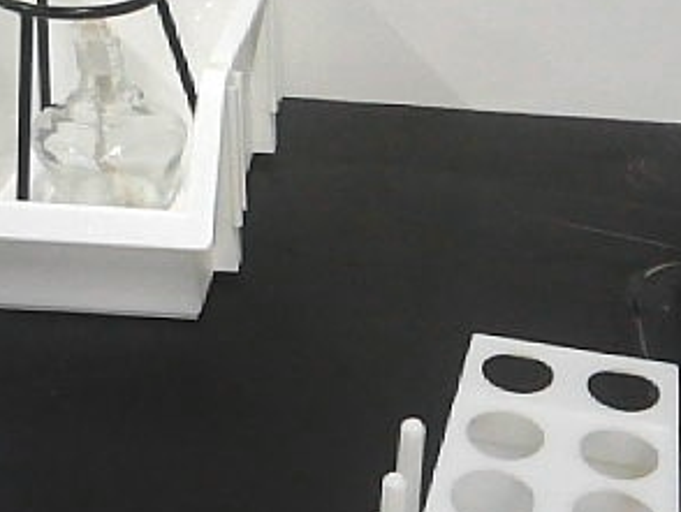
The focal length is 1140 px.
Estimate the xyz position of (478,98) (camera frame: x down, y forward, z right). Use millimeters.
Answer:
(-104, 764, 92)

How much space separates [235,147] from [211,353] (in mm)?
96

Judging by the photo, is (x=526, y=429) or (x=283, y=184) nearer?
(x=526, y=429)

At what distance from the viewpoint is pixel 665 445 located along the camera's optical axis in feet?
1.07

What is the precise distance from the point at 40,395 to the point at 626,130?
16.55 inches

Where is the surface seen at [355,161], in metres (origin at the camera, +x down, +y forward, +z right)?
(-0.057, 0.698, 0.009)

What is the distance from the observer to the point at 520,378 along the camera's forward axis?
369 millimetres

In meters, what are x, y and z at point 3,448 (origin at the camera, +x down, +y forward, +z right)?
(0.078, 0.469, -0.134)

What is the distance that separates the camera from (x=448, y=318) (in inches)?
21.81

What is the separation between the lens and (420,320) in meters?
0.55

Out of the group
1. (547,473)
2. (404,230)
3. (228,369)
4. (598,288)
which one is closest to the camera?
(547,473)

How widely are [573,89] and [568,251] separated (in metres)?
0.18

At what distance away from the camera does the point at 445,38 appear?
74.6 centimetres

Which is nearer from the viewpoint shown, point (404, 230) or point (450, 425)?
point (450, 425)

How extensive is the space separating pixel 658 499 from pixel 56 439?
0.863ft

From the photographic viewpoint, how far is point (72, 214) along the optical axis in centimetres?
50.6

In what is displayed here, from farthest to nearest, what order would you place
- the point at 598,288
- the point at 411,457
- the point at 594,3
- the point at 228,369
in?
the point at 594,3
the point at 598,288
the point at 228,369
the point at 411,457

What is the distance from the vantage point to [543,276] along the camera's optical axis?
588 millimetres

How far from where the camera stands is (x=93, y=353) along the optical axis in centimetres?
52.5

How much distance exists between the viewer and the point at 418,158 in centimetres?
70.3

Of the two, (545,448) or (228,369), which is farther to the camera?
(228,369)

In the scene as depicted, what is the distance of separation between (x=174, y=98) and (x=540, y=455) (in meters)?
0.35

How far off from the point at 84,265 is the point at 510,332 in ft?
0.65
